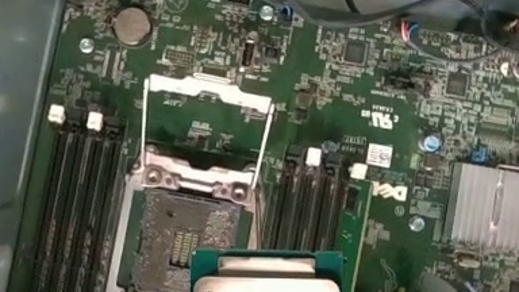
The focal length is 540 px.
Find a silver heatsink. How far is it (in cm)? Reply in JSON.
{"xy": [492, 212], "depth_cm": 28.0}
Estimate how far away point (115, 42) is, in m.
0.30
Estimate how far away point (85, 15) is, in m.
0.30
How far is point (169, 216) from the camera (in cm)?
28.7
